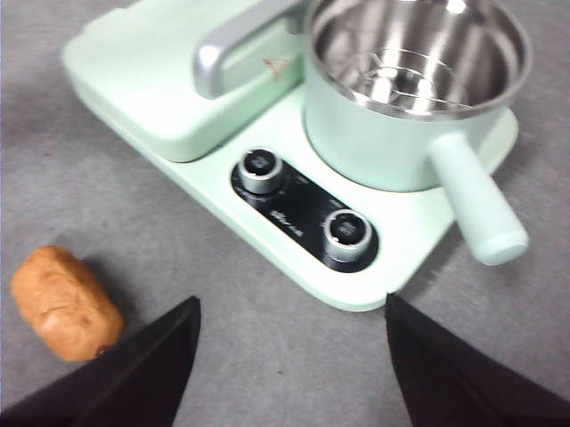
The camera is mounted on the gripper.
Question: Would a block dropped immediately to the image-right of the potato crowd the space between the potato and the knob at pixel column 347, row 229?
Answer: yes

Question: Tapping the knob on its right side as the camera sees it: will that move the knob away from the potato?
Answer: no

